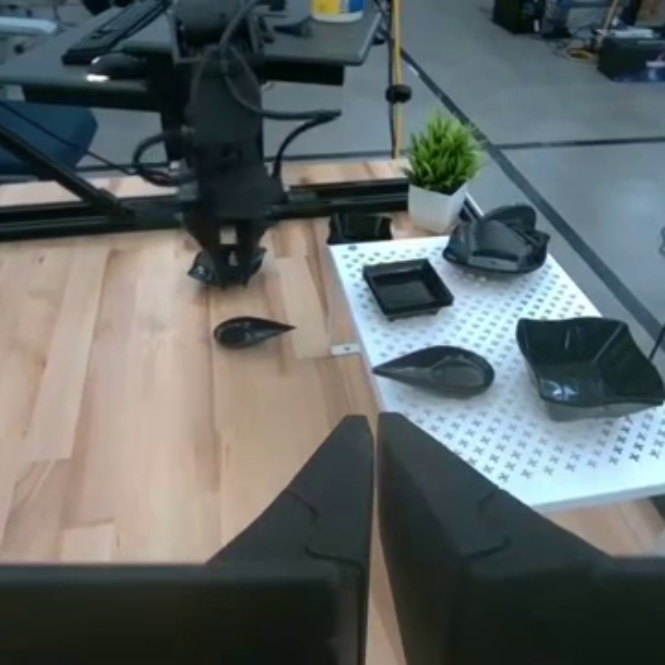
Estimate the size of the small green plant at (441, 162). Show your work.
Physical size ≈ 9.9 cm
Edge pixels: (433, 191), (455, 120)
Size in pixels = sqrt((455 - 433)^2 + (191 - 120)^2) = 74 px
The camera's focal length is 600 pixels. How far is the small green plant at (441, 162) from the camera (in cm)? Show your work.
Distance from the camera = focal length * physical size / size in pixels = 600 * 9.9 / 74 = 80.3 cm
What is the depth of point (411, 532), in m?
0.079
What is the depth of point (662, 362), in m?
1.978
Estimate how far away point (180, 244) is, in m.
0.848
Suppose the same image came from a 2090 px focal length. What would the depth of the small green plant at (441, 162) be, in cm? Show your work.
Distance from the camera = focal length * physical size / size in pixels = 2090 * 9.9 / 74 = 279.6 cm
